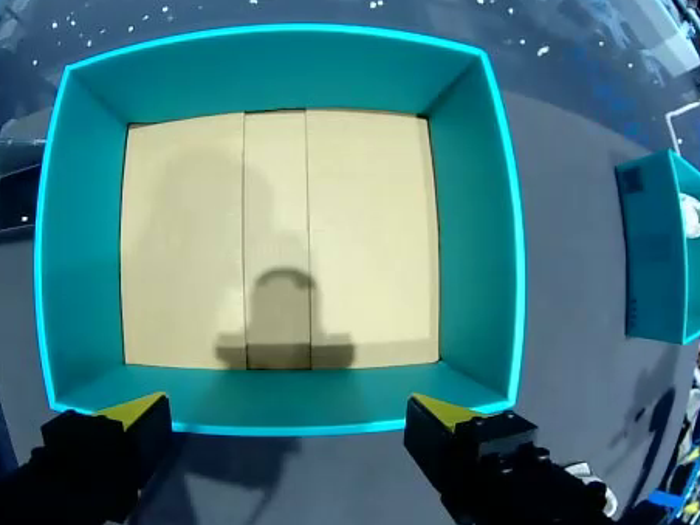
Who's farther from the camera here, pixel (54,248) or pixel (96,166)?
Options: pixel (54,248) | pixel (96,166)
pixel (96,166)
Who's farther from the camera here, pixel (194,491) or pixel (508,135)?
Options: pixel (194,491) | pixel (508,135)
pixel (194,491)
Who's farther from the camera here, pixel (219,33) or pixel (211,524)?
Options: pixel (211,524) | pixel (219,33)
pixel (211,524)
